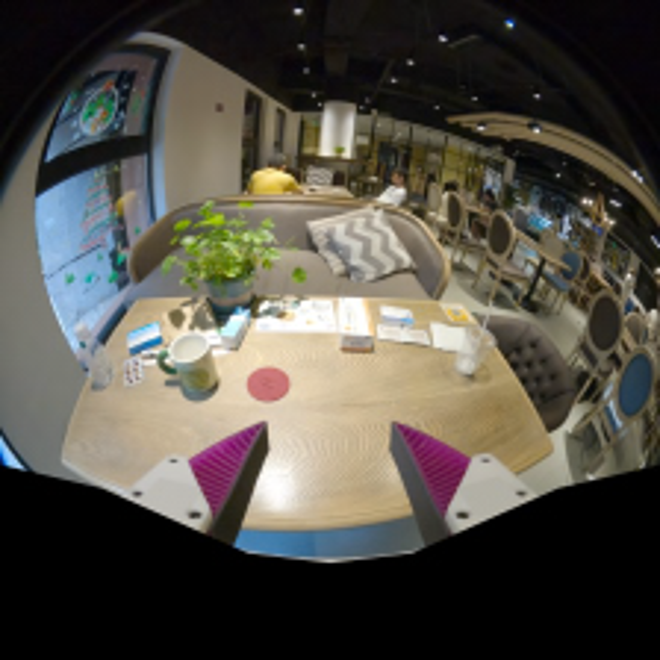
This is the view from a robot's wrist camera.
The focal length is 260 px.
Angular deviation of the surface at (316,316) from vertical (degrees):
88
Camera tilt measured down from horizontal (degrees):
39
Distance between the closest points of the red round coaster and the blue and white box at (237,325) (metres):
0.087
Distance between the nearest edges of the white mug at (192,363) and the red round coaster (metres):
0.061
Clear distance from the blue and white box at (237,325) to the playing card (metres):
0.214
